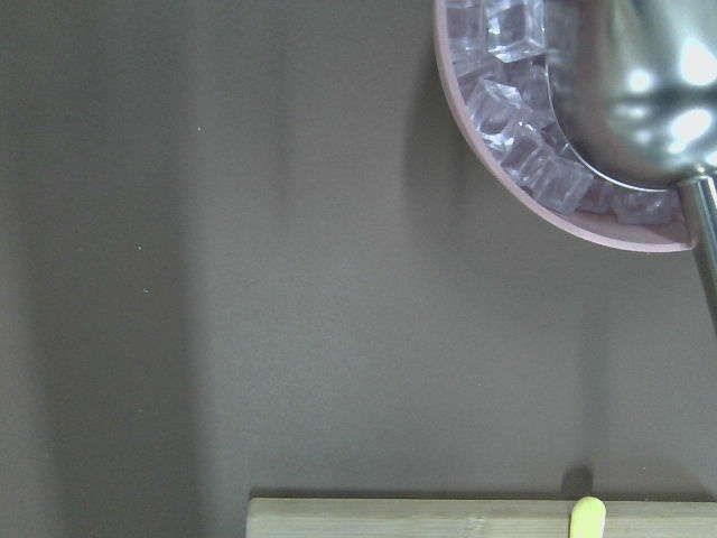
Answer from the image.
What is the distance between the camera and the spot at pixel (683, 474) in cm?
Estimated at 36.0 cm.

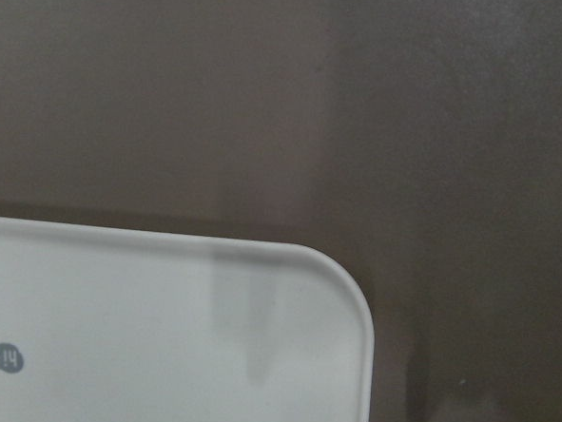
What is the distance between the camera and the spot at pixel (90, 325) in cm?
Estimated at 22.7 cm.

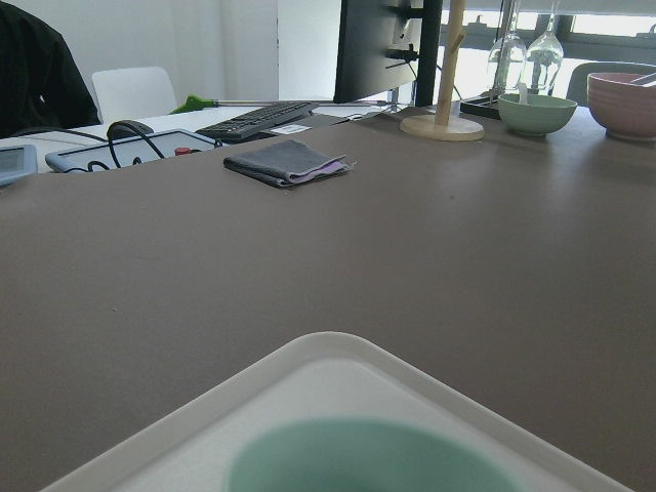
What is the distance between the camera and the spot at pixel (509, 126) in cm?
Estimated at 85.7 cm.

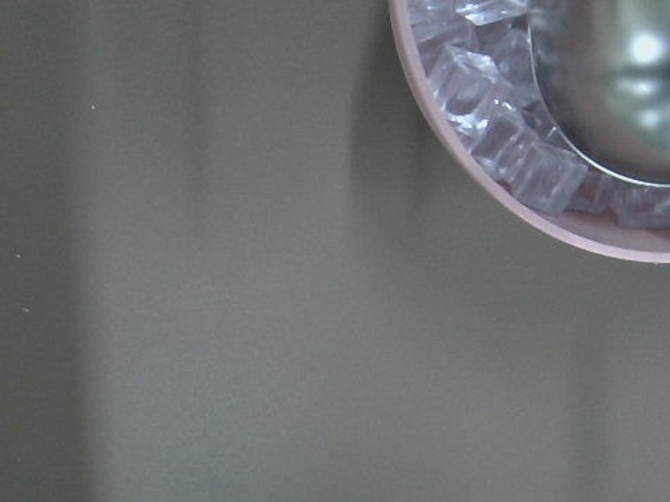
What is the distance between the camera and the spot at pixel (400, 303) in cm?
Estimated at 31.8 cm.

